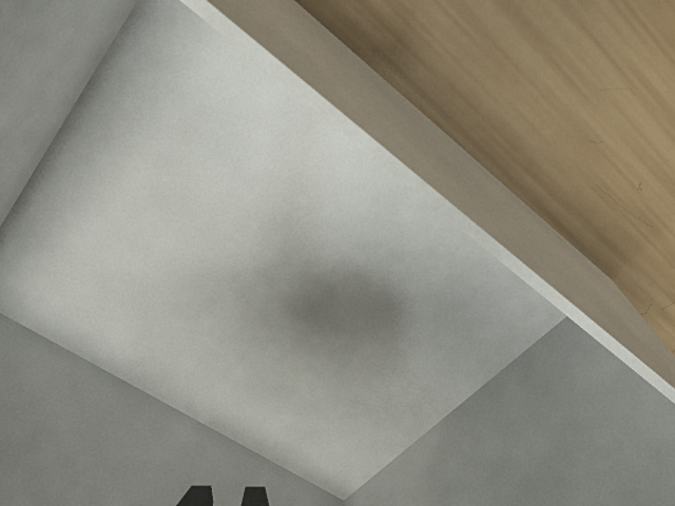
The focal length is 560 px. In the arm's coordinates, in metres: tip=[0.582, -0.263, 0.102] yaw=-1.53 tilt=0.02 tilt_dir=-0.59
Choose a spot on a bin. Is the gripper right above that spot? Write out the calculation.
Bin: at (252, 285)
Spot straight below the gripper: (274, 280)
Offset right in the image ≈ -0.008 m
Offset up in the image ≈ -0.003 m
Image right, in the arm's axes = (cos(yaw), sin(yaw)) = (cos(-1.53), sin(-1.53)) = (0.041, -0.999)
Image up, in the arm's axes = (-sin(yaw), cos(yaw)) = (0.999, 0.041)
Move = offset right × image right + offset up × image up = -0.008 × (0.041, -0.999) + (-0.003) × (0.999, 0.041) = (-0.003, 0.008) m
New position = tip + move = (0.582, -0.263) + (-0.003, 0.008) = (0.579, -0.255) m
Length of the move = √((-0.003)² + 0.008²) = 0.009 m
Lined up (within 0.02 m)? 0.009 < 0.02, so yes
